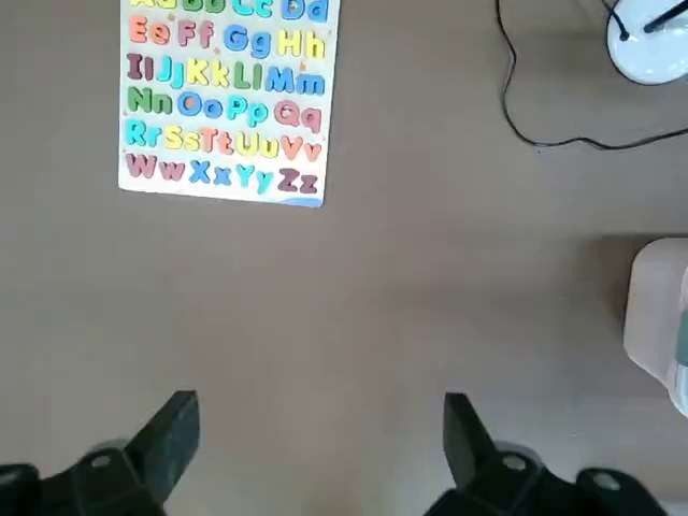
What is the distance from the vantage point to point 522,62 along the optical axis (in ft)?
1.882

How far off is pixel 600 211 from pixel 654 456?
0.417 m

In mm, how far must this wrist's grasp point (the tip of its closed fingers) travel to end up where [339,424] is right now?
557

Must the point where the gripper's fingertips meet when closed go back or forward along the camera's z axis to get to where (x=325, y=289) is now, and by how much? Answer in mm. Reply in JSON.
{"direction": "forward", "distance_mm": 478}

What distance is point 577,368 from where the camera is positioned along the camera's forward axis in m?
0.650

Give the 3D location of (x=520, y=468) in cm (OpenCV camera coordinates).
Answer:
(3.9, 4.6, 9.3)

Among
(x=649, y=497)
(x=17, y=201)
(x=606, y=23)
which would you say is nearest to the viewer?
(x=649, y=497)

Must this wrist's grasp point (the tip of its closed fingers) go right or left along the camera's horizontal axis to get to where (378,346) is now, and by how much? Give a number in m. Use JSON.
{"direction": "right", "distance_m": 0.060}

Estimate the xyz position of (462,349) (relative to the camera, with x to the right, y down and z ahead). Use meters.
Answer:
(0.182, 0.134, 0.648)

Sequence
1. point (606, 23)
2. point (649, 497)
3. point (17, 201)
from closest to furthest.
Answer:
point (649, 497)
point (606, 23)
point (17, 201)

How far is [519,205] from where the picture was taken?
60.8cm

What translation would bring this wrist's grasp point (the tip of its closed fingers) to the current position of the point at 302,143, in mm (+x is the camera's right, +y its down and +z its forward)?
(-53, -223, 439)

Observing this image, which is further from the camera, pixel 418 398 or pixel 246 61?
pixel 418 398

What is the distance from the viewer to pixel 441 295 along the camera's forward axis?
63.3cm

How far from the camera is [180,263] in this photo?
630mm

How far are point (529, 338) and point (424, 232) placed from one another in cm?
23.4

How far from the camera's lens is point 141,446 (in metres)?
0.108

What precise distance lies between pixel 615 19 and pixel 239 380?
2.447ft

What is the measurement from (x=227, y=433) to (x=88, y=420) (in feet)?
0.752

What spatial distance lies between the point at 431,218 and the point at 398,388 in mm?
272

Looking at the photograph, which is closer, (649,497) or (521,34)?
(649,497)

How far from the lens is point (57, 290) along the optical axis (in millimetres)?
640

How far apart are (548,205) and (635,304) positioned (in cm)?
18.7

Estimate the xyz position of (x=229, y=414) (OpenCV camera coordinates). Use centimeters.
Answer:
(-18.8, 24.4, 67.2)

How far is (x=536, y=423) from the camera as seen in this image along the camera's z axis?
667 millimetres

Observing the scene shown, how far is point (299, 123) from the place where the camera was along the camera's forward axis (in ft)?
1.934

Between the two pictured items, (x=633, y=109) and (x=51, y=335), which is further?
(x=51, y=335)
